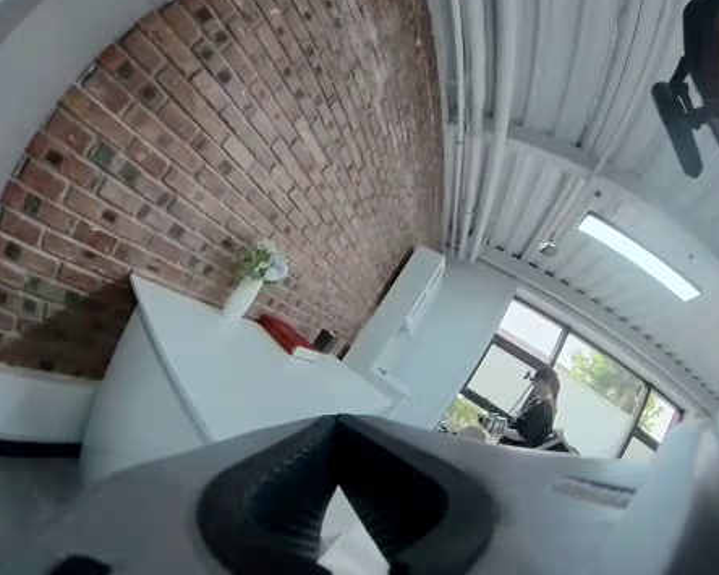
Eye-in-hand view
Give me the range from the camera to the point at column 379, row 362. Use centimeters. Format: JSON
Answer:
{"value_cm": 205.4}
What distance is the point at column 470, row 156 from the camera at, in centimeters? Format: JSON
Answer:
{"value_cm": 173.0}
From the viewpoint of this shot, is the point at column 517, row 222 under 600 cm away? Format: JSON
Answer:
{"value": true}
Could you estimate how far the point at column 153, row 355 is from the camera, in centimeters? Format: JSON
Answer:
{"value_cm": 39.6}
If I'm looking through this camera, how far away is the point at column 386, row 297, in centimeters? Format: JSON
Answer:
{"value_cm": 212.8}
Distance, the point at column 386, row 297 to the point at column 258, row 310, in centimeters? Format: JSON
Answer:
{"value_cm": 130.1}
